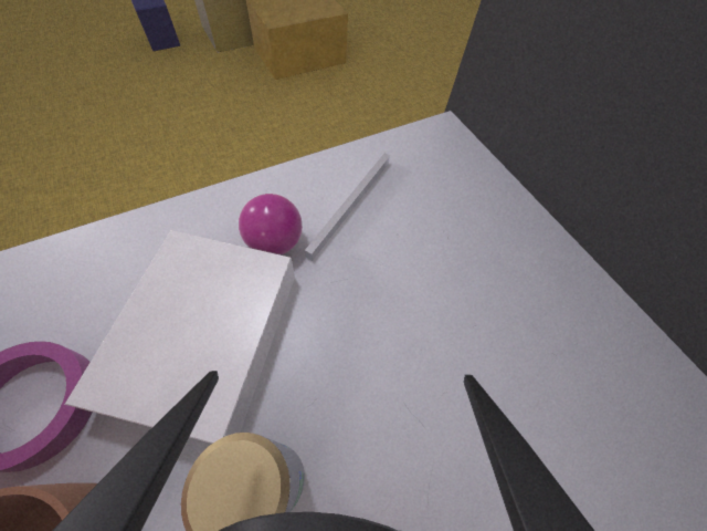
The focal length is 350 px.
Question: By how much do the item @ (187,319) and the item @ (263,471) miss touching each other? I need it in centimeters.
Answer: 1.5

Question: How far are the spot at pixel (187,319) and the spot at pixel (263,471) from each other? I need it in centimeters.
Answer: 17.3

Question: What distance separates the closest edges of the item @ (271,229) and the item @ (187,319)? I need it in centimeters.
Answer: 0.5

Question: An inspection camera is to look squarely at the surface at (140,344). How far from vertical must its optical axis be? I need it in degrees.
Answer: 0

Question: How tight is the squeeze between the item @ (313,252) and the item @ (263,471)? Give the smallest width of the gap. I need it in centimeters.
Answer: 18.5

